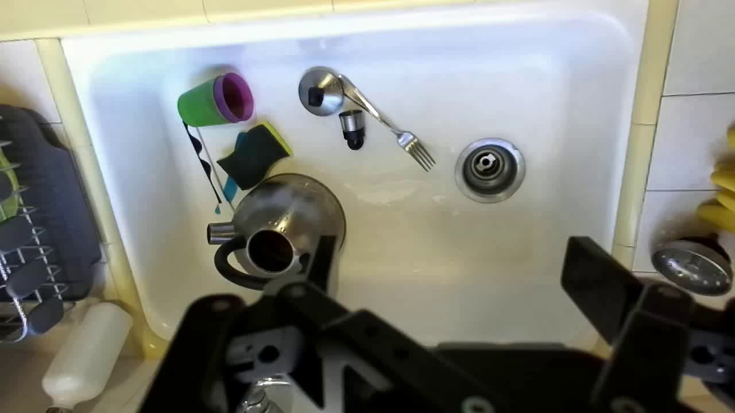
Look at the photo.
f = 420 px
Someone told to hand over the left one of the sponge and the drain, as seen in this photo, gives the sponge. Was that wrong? No.
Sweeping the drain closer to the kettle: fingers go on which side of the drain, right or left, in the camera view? Right.
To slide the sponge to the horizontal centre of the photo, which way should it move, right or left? Right.
